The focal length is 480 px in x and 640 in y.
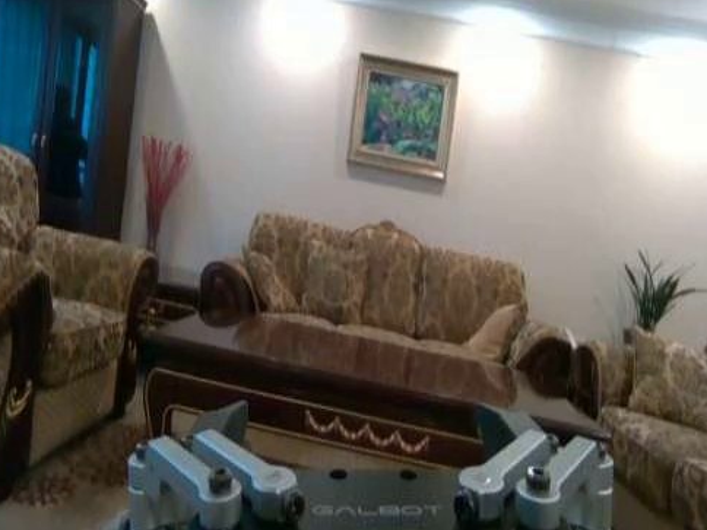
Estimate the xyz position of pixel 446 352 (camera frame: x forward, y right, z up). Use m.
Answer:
(2.920, 0.567, -0.401)

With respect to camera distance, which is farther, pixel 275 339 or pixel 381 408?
pixel 275 339

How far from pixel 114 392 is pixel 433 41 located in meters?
2.86

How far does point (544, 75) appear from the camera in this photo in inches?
142.86

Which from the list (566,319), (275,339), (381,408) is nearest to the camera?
(381,408)

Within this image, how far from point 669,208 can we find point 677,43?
921 mm

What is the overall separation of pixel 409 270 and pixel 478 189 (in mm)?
768

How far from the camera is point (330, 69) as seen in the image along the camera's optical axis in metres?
3.69

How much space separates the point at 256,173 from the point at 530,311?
227.5cm

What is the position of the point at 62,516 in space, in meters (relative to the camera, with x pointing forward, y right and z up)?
(1.591, -1.002, -0.648)

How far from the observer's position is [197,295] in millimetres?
2874

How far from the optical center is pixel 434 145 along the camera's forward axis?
366.4cm

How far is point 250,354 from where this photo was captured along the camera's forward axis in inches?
66.89

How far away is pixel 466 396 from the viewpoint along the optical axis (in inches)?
68.09

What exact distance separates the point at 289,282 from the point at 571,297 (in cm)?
213.3

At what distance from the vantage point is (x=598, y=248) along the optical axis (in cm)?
363.0

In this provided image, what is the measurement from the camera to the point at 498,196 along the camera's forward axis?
3.66 metres

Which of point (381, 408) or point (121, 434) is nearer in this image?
point (381, 408)

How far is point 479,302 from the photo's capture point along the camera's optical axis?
334.0 centimetres

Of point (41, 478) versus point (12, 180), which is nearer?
point (41, 478)

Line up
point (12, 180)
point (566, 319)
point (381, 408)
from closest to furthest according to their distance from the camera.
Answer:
point (381, 408) < point (12, 180) < point (566, 319)

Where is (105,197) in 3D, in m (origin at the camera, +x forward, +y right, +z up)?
(3.517, -1.875, 0.383)

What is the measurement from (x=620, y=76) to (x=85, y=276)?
374.0cm
